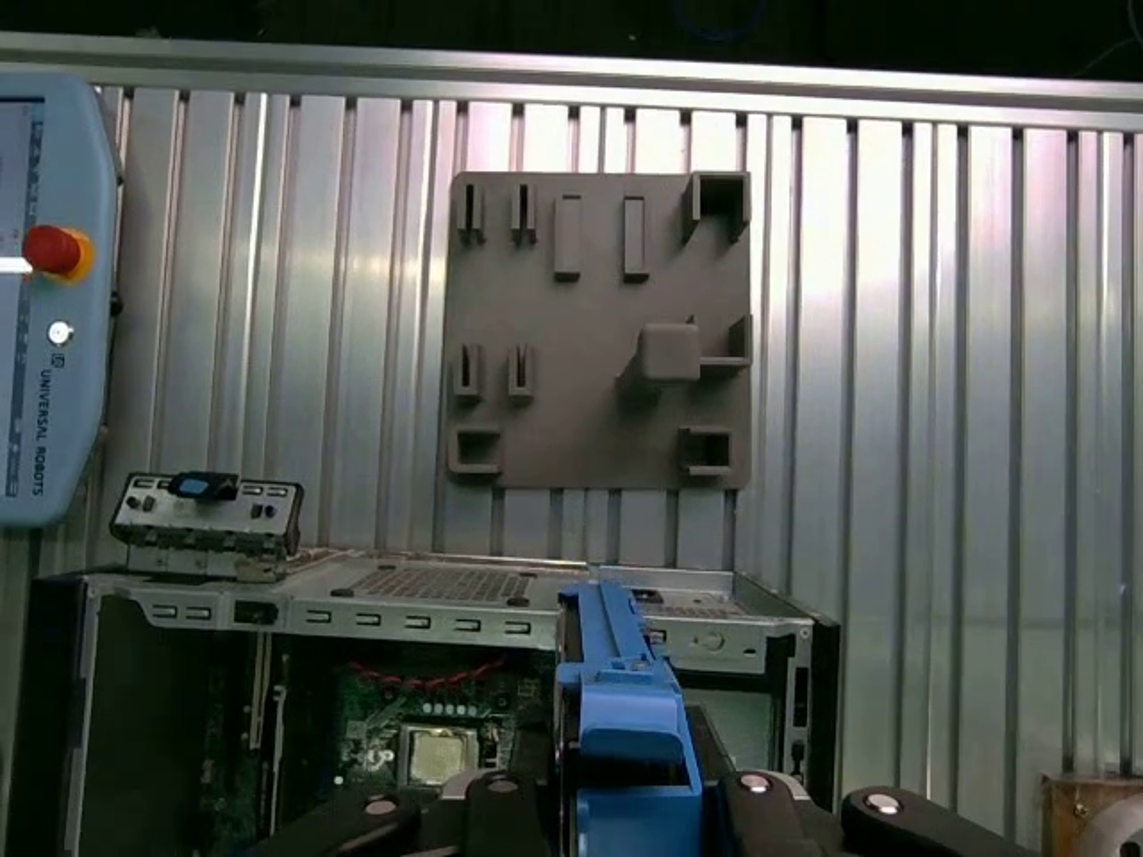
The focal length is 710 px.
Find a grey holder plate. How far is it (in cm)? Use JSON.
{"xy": [600, 325], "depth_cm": 47.9}
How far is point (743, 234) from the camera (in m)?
0.49
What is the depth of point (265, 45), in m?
0.50
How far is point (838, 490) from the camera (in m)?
0.49
